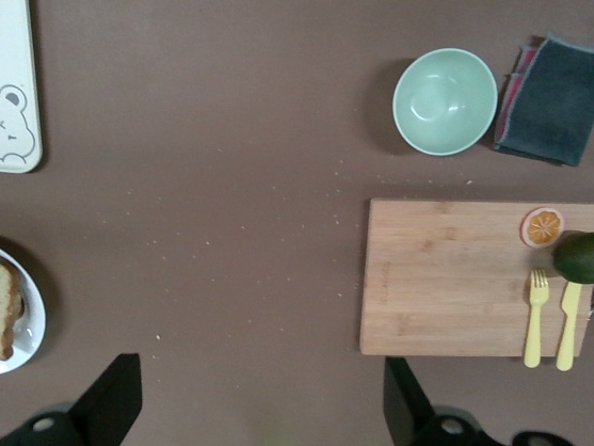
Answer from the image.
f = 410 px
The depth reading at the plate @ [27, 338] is 59.5 cm.
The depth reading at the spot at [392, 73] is 51.3 cm.
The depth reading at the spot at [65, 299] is 60.9 cm.
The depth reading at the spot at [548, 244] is 56.1 cm.
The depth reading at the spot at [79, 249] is 58.5 cm.
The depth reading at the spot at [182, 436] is 68.3 cm.
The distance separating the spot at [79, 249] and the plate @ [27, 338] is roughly 15.5 cm.
